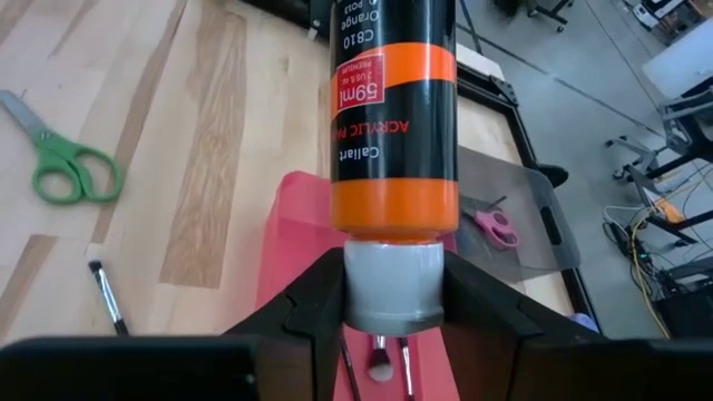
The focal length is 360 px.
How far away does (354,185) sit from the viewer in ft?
0.280

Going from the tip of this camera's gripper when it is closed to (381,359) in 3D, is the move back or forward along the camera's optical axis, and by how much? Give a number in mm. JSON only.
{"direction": "forward", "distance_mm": 214}

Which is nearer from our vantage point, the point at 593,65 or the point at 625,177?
the point at 625,177

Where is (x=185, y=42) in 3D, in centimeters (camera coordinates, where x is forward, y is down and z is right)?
(41.4, -18.3, -19.7)

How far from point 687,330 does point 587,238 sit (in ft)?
2.554

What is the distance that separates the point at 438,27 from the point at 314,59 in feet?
1.517

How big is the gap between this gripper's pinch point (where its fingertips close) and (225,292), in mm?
237

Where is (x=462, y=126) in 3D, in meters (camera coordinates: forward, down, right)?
(0.619, -0.130, 0.182)

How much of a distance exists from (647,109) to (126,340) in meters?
5.985

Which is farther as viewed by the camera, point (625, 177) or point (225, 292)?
point (625, 177)

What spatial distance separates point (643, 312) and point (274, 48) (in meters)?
2.843

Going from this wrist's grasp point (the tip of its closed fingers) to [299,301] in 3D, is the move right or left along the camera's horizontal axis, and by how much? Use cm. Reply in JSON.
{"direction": "left", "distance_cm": 2.2}

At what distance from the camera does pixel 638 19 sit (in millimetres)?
5324

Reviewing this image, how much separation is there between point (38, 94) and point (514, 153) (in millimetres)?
664

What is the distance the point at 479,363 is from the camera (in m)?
0.072

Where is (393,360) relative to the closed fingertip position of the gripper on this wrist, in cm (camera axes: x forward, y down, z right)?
(23.6, 13.3, 2.5)

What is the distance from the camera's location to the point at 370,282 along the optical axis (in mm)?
85

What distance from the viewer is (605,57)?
482.4 centimetres

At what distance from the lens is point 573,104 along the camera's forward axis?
137.83 inches

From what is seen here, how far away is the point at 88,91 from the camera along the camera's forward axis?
13.02 inches

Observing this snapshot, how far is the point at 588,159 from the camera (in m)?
3.053

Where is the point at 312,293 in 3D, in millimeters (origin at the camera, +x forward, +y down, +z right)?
(75, 19, -9)

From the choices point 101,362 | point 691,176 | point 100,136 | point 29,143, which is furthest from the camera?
point 691,176

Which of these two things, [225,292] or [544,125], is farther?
[544,125]

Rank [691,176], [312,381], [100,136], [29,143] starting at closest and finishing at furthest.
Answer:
[312,381] < [29,143] < [100,136] < [691,176]

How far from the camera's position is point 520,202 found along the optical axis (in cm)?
52.8

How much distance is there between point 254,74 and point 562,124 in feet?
10.976
